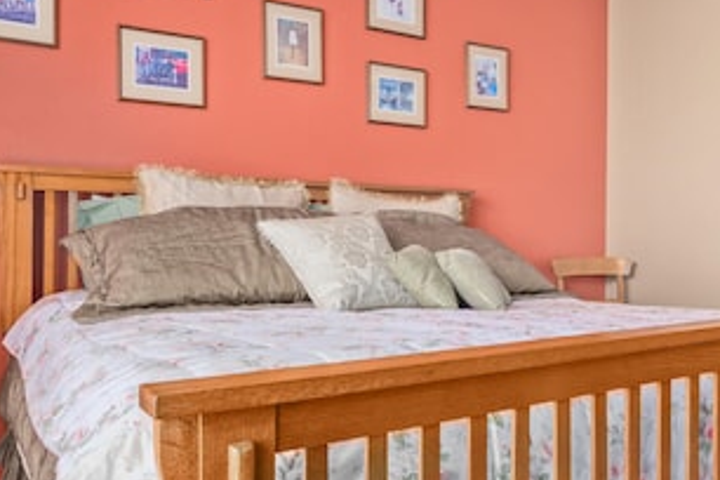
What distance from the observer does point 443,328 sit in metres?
1.70

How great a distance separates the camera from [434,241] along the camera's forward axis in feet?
8.89

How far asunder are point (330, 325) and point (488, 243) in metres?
1.23

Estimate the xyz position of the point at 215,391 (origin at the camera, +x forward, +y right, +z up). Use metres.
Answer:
(0.70, -0.13, -0.14)

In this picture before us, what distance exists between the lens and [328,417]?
0.81 m

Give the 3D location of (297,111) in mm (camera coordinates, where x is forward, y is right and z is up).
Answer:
(3155, -254, 541)

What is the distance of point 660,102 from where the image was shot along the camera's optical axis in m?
3.83

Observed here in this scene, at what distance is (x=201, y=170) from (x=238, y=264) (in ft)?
2.51

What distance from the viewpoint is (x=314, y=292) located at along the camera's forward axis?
7.20ft

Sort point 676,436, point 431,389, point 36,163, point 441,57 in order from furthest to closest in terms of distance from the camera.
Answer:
point 441,57 → point 36,163 → point 676,436 → point 431,389

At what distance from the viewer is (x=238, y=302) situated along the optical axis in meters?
2.23

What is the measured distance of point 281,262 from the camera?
2327 millimetres

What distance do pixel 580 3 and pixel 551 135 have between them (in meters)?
0.78

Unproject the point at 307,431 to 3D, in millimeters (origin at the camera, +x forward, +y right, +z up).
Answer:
(794, -54, -203)

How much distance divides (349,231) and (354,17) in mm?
1325

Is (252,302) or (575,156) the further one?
(575,156)

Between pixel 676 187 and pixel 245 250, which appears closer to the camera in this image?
pixel 245 250

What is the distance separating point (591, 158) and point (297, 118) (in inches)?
71.2

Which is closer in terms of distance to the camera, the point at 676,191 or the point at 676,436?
the point at 676,436

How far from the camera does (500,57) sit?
3.71 meters

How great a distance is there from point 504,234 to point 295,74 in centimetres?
135

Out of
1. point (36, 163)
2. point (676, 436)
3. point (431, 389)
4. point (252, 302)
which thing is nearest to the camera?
point (431, 389)

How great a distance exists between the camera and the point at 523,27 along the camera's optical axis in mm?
3808
